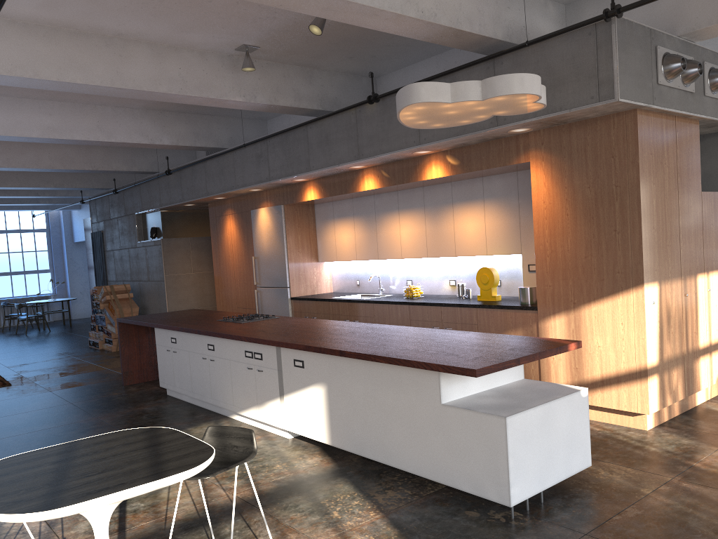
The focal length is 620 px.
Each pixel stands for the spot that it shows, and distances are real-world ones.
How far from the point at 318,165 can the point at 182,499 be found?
14.6 ft

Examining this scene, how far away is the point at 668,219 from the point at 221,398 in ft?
15.6

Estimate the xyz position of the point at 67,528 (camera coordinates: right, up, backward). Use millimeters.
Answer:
(-2107, -1629, -4120)

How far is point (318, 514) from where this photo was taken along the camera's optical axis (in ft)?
13.4

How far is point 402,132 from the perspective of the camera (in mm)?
6521

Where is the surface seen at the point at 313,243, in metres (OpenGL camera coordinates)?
(-1.12, 0.61, -9.66)

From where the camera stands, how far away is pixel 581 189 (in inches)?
218

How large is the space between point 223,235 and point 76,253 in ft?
39.0

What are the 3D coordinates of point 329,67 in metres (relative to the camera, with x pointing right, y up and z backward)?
(-0.69, 2.66, -7.66)

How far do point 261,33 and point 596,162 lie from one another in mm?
3561

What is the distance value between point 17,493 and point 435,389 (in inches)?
100

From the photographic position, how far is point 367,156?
275 inches

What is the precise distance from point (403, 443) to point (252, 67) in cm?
445

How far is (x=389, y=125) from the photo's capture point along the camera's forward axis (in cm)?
666

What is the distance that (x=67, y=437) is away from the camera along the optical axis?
6316mm

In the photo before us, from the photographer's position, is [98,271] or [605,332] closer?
[605,332]

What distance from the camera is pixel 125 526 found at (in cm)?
410

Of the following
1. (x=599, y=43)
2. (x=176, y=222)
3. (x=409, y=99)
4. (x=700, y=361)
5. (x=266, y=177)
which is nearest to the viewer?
(x=409, y=99)

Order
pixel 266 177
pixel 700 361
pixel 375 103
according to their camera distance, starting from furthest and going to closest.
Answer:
1. pixel 266 177
2. pixel 375 103
3. pixel 700 361

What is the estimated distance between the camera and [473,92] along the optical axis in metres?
4.12

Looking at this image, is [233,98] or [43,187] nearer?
[233,98]

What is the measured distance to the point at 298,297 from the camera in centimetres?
933

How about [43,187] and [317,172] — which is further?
[43,187]
